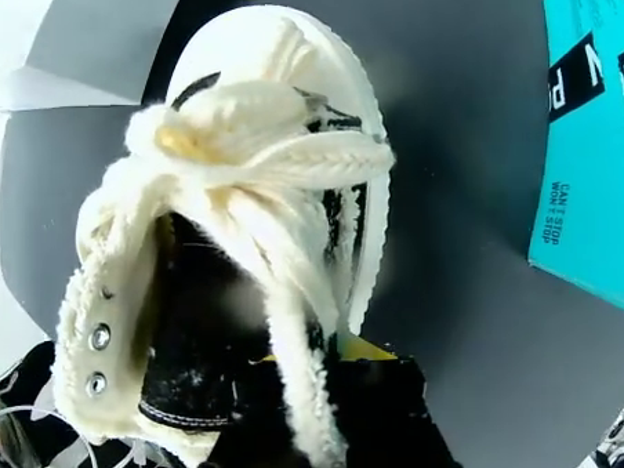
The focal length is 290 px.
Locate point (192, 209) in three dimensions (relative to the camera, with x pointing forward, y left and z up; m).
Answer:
(0.074, 0.032, 0.007)

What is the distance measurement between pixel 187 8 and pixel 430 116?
10.28 inches

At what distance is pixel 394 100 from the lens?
0.198 meters

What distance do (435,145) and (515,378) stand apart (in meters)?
0.244

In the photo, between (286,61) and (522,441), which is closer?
(286,61)

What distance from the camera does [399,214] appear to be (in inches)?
8.27

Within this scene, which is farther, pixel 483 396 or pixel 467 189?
pixel 483 396

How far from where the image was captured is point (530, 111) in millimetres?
179

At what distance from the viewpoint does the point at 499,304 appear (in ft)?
0.680

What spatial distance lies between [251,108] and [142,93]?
9.35 inches

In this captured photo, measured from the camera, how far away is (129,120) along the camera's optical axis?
233 mm

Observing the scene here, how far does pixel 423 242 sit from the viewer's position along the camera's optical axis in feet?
0.690

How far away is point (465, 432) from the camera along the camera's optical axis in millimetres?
230

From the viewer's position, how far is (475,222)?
202 mm

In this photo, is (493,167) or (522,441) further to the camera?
(522,441)

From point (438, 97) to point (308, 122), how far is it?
0.534 ft

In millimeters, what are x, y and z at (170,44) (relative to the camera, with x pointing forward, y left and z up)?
(217, 144, 184)
